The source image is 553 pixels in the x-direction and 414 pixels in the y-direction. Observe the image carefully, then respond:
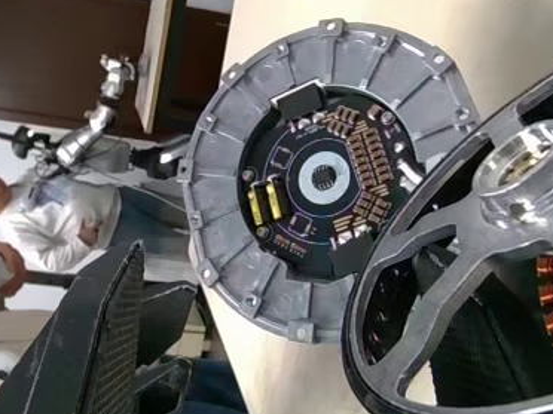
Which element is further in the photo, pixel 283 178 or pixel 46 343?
pixel 283 178

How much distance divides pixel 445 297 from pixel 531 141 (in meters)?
0.026

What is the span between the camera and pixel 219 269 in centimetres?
16.0

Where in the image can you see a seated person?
(48, 227)

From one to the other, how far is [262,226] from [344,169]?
27 mm

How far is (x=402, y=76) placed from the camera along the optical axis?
0.491 feet

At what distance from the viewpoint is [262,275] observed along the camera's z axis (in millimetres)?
155

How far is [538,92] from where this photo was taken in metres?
0.110

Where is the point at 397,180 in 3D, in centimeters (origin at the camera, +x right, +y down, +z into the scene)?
(2.9, -0.7, 14.9)

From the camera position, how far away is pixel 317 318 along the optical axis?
5.85 inches

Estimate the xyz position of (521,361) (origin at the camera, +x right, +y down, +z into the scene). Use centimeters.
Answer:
(3.0, 1.9, 7.8)

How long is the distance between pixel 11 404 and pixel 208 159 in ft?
0.346

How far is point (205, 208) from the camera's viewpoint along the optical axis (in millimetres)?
166

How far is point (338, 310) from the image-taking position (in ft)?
0.482

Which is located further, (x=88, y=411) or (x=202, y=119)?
(x=202, y=119)

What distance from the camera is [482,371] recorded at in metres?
0.082

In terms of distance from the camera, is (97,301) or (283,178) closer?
(97,301)

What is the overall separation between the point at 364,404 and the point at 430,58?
0.306ft
